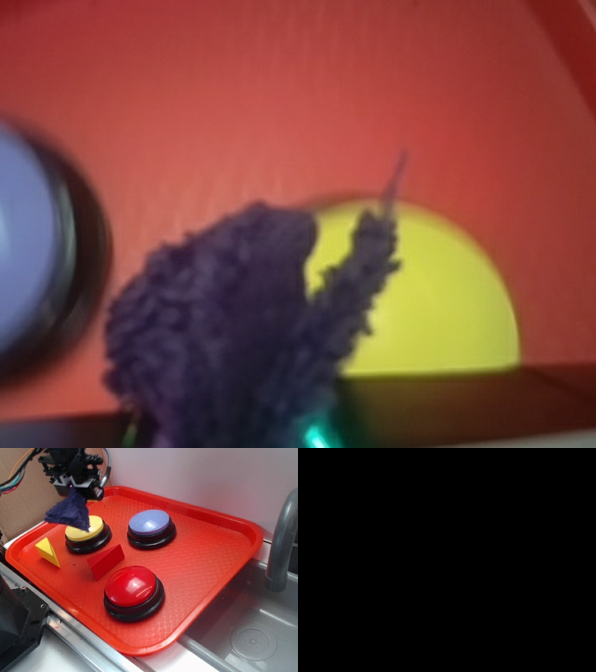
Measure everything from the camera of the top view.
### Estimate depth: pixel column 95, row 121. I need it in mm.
Estimated at 180 millimetres.

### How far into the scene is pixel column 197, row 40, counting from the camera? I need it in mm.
Looks like 192 millimetres.

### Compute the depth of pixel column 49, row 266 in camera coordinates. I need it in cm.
Roughly 14.0 centimetres.

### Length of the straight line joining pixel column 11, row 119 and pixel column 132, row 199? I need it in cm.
That's roughly 5.1 centimetres.

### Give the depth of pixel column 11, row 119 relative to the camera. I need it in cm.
I'd estimate 17.6 centimetres.

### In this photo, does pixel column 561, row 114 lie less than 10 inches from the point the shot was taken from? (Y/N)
Y

